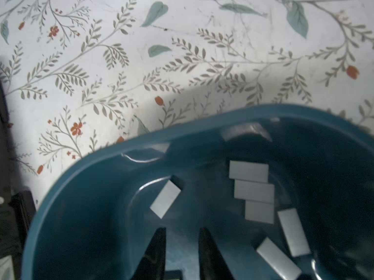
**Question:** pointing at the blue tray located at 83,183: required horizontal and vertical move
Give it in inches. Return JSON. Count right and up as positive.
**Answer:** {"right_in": -2.0, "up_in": 1.2}

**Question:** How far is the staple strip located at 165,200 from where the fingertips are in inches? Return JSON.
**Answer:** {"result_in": 1.4}

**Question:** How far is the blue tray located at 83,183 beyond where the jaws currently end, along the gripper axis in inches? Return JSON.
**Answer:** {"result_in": 0.3}

